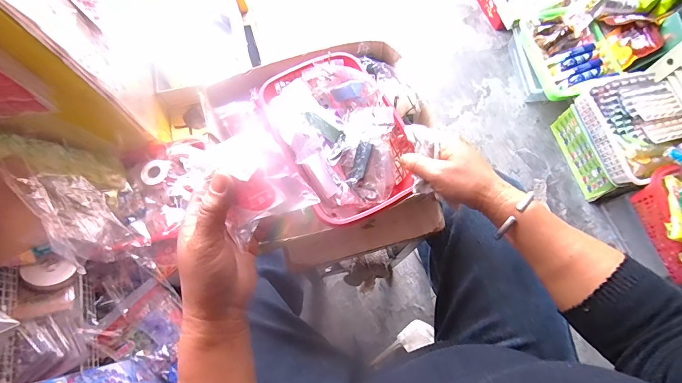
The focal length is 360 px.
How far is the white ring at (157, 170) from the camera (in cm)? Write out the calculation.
Edges: (140, 172), (168, 172)
True size ≈ 5.6 cm
Apparent size = 168 − 140 = 28 px
Distance = focal length × true size / apparent size = 360 × 5.6 / 28 = 72.0 cm
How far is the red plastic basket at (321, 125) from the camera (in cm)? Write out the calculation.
Edges: (297, 64), (380, 211)
True size ≈ 21.1 cm
Apparent size = √((380 − 297)² + (211 − 64)²) = 169 px
Distance = focal length × true size / apparent size = 360 × 21.1 / 169 = 44.9 cm
